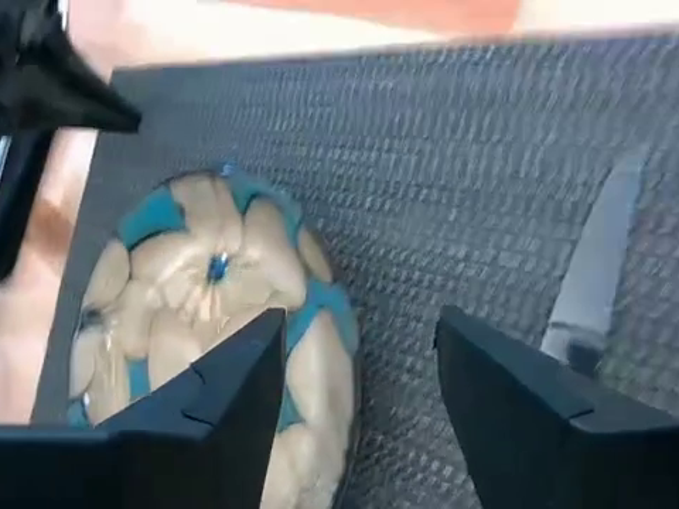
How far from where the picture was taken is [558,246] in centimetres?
17.6

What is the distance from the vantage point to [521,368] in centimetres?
7.5

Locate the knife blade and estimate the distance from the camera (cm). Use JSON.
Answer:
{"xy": [601, 255], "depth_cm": 16.8}

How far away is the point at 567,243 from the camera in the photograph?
0.174m

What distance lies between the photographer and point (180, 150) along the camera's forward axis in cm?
30.5

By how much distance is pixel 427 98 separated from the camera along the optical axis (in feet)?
0.700

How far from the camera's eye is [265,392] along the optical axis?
0.082 metres

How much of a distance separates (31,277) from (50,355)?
0.261 feet

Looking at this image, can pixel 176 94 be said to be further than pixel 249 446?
Yes

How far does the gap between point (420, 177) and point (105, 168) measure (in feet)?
0.858

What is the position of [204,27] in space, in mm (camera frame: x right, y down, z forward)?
(-92, -155, 311)

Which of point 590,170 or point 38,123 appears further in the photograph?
point 38,123

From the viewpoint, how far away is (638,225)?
0.535 feet

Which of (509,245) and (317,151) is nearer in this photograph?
(509,245)

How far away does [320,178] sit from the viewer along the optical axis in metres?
0.240

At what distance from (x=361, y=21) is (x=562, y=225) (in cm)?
14.8

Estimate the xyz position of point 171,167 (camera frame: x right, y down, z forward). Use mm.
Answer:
(-113, -59, 307)

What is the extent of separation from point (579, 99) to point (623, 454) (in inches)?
6.49
